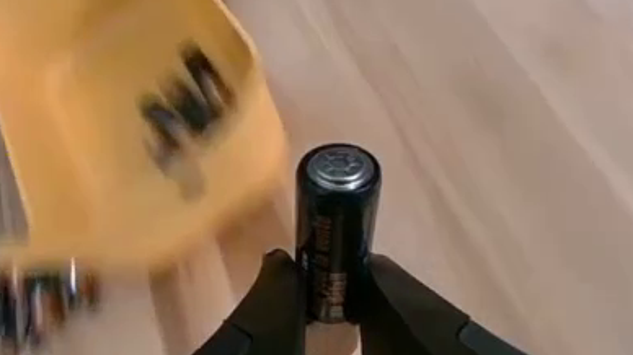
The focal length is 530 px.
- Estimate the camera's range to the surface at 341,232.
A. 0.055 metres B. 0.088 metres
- B
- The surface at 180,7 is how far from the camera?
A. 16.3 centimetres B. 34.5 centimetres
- B
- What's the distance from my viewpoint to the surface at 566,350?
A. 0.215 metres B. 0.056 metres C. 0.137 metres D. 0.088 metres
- A
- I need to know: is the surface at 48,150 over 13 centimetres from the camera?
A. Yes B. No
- A
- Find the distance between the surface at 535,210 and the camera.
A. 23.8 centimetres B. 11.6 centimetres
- A
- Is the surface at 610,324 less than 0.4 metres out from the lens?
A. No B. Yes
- B
